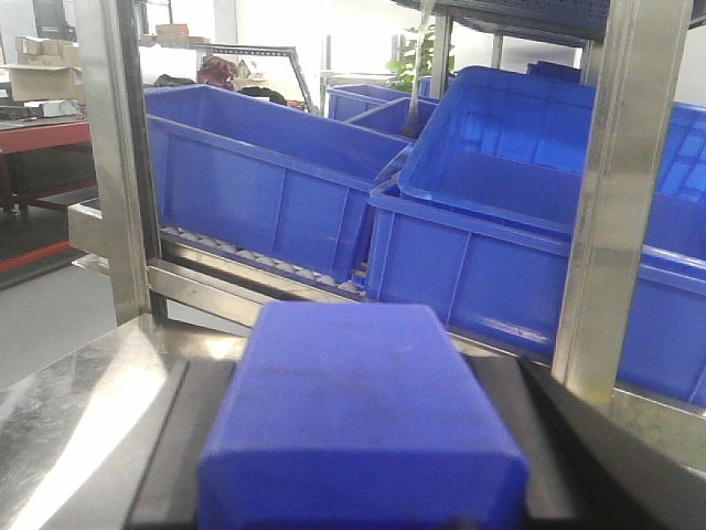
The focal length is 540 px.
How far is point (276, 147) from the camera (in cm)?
108.0
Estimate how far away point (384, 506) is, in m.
0.069
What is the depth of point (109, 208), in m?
0.766
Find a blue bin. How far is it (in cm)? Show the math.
Position in the image: (356, 424)
Edge pixels: (217, 416), (498, 416)
Apparent span = 498 - 217 = 281 px
Physical span ≈ 3.9 cm
Distance from the camera = focal length * physical span / apparent span = 540 * 3.9 / 281 = 7.5 cm
